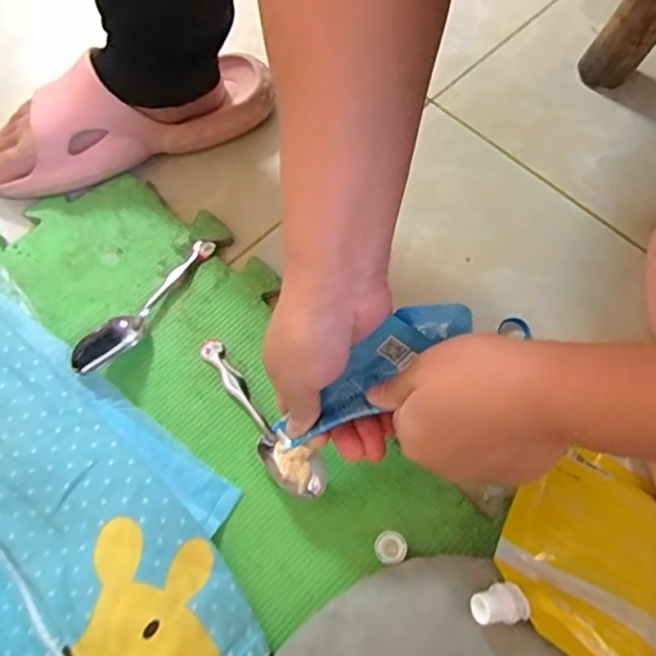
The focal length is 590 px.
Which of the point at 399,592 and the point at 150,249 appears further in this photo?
the point at 150,249

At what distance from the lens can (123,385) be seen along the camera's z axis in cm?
43.1

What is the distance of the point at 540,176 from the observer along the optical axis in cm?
51.9

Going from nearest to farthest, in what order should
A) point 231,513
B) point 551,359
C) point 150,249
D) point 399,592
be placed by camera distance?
point 551,359 → point 399,592 → point 231,513 → point 150,249

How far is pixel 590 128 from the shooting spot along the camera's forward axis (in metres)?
0.535

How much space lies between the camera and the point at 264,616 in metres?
0.368

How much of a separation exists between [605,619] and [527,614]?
0.047 metres

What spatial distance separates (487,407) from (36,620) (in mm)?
284

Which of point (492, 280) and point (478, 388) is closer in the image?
point (478, 388)

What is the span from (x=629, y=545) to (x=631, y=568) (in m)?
0.015

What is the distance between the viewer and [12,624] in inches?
13.46

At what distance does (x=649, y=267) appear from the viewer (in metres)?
0.453

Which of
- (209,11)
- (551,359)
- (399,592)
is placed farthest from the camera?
(209,11)

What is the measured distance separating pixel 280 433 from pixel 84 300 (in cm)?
20.8

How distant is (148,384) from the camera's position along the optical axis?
434mm

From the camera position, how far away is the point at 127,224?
49.0cm

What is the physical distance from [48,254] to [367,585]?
0.354 meters

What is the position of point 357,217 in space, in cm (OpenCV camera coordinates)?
(1.5, -5.4, 28.9)

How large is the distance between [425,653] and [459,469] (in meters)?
0.112

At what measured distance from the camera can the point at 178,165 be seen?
0.529m

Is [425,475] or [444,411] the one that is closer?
[444,411]

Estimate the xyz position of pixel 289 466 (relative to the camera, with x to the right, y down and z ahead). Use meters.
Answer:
(-0.025, 0.092, 0.393)

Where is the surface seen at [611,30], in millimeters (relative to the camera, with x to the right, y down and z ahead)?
(251, -263, 525)
